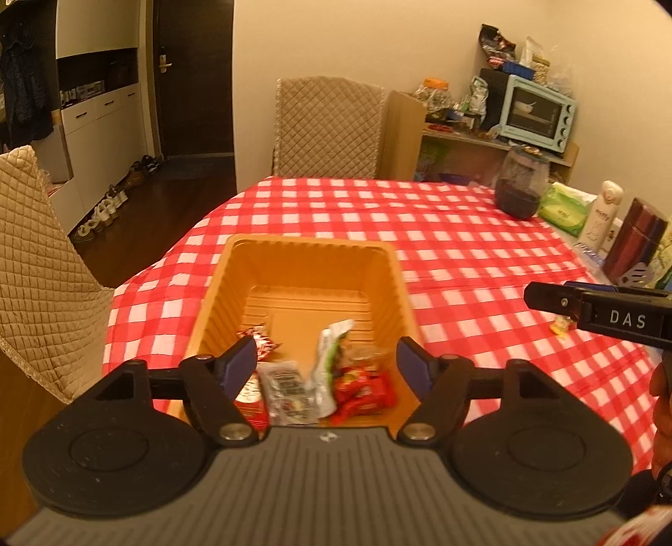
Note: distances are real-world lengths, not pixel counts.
| Euclidean distance point (437, 35) to point (368, 248) | 136.8 centimetres |
| range to point (413, 331) | 29.0 centimetres |
| camera depth of point (323, 387) | 26.8 centimetres |
